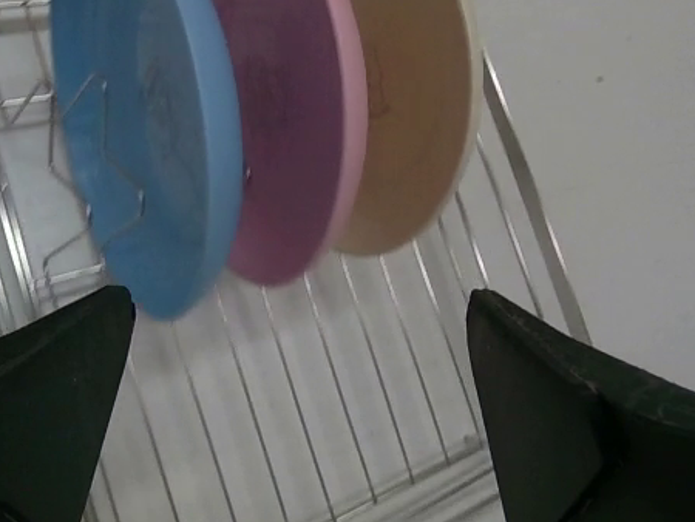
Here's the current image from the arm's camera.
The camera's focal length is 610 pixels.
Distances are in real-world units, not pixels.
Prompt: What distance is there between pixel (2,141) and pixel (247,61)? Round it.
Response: ~7 inches.

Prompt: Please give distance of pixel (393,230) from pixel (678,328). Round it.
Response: ~15 inches.

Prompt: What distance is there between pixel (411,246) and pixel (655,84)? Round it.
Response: ~14 inches.

